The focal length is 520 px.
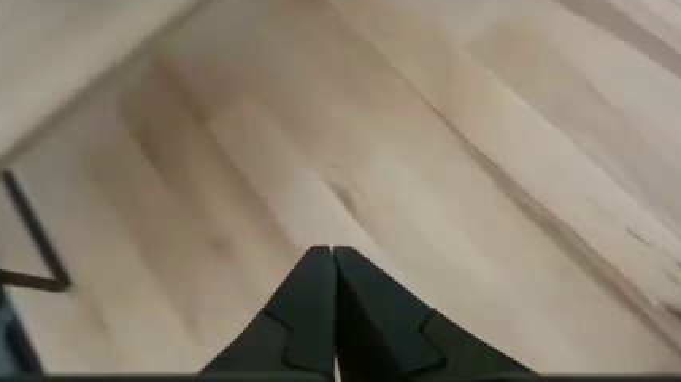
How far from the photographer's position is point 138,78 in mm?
408

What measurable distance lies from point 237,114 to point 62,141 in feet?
0.498

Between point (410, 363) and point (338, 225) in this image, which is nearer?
point (410, 363)

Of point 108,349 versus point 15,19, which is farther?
point 108,349

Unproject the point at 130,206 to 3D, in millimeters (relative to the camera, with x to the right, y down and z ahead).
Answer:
(-159, 12, 376)

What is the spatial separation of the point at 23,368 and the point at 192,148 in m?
0.201

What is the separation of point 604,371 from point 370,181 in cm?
17.5

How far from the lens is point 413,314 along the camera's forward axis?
7.5cm

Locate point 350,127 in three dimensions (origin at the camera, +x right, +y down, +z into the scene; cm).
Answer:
(0.6, -4.5, 37.0)

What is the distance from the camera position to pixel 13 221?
388 mm

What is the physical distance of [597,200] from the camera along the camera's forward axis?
33.4 cm

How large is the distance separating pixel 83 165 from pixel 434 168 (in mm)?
270

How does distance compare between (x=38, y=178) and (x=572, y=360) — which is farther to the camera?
(x=38, y=178)

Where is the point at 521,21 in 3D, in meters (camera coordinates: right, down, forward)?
(0.127, -0.121, 0.374)

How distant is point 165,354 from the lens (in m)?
0.342

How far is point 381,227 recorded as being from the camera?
0.347m

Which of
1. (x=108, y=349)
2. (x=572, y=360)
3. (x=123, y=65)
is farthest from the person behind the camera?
(x=108, y=349)

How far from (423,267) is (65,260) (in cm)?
26.2

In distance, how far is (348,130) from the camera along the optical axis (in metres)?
0.369

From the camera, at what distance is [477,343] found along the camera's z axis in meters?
0.068

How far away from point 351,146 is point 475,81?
0.097 metres

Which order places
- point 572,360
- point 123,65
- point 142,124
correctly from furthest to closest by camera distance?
1. point 142,124
2. point 572,360
3. point 123,65

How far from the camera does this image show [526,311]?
32.1 cm
